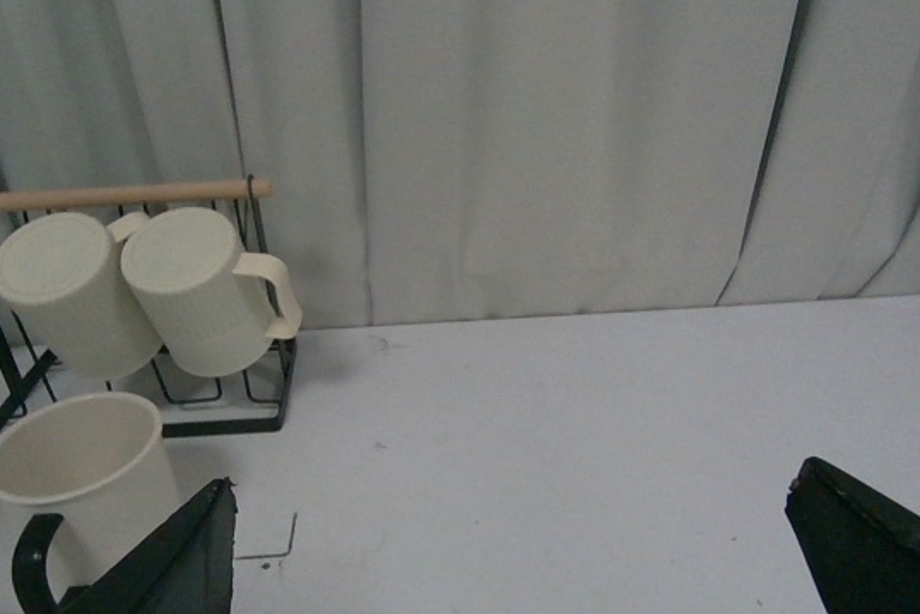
Input: Give the depth of the cup seen at [195, 283] relative to the camera. In cm, please. A rough figure will do.
Output: ~41 cm
Input: Check whether the width of the cup seen at [195, 283] is under 10 cm. (yes/no)
Output: yes
